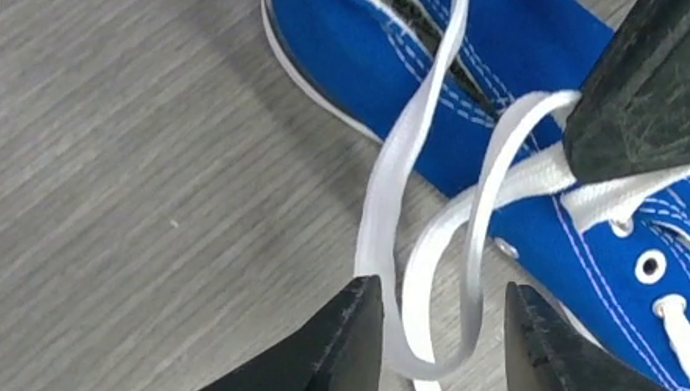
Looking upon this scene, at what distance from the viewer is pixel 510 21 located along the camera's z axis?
0.188 meters

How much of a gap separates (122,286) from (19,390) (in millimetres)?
43

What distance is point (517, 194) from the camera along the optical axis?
0.150m

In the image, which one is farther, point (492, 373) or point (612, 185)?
point (492, 373)

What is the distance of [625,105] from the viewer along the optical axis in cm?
11.9

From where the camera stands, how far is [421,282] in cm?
19.5

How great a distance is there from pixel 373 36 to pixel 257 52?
65mm

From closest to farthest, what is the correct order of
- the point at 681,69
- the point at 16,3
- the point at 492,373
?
1. the point at 681,69
2. the point at 16,3
3. the point at 492,373

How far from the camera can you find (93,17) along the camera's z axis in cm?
21.0

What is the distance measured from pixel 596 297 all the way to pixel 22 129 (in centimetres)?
17.2

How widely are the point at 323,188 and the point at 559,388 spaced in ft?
0.480

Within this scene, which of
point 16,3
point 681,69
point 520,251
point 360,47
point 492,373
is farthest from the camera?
point 492,373

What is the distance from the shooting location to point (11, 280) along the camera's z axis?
0.215m

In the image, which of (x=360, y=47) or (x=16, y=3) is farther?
(x=16, y=3)

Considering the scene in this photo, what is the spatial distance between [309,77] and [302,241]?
59 millimetres

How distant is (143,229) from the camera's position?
217 millimetres

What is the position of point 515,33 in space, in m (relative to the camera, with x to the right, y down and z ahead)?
(0.049, -0.046, 0.188)

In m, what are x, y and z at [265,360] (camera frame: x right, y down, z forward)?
(-0.011, 0.024, 0.100)

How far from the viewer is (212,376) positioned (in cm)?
22.4

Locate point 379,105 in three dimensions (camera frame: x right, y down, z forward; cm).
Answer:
(0.9, -2.3, 17.2)

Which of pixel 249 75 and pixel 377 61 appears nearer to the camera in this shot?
pixel 377 61

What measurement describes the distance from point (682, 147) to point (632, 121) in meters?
0.013

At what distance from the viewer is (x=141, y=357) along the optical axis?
0.724ft
